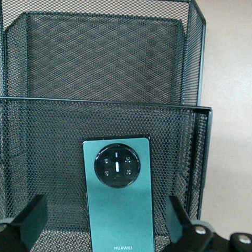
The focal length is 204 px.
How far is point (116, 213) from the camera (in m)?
0.21
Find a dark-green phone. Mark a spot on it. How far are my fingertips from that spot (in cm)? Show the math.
Where the fingertips would meet: at (108, 200), depth ≈ 16.4 cm
Dark-green phone: at (118, 199), depth ≈ 21.3 cm
Forward = object depth - fingertip depth = 21.3 - 16.4 = 4.9 cm
Right of the fingertips ≈ 0.7 cm
Down from the fingertips ≈ 1.7 cm
Total distance = √(forward² + right² + down²) = √(4.9² + 0.7² + 1.7²) = 5.2 cm
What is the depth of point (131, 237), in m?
0.22
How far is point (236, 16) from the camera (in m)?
0.32
